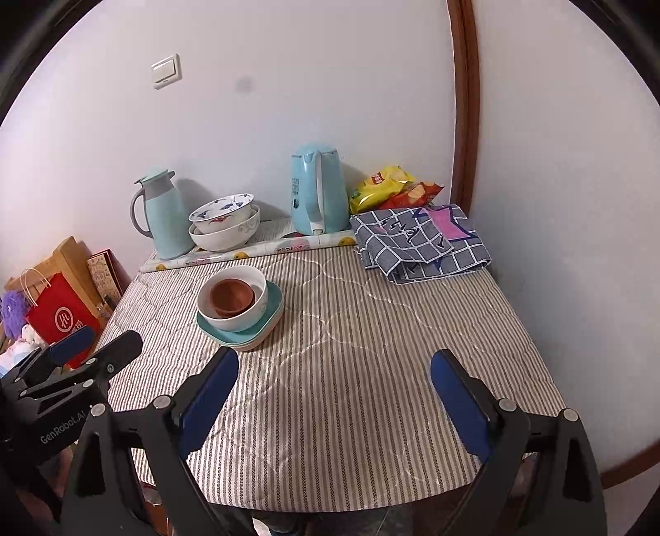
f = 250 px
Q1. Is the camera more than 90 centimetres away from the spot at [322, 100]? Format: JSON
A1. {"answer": false}

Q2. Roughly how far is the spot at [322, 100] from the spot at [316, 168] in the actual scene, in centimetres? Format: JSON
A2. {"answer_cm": 24.7}

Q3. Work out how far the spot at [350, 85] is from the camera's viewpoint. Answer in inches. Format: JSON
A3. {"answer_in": 20.3}

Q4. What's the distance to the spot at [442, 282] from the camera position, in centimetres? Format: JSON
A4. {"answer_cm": 46.9}

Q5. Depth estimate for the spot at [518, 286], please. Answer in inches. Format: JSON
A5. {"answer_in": 20.2}

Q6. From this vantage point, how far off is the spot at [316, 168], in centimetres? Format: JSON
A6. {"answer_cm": 47.6}

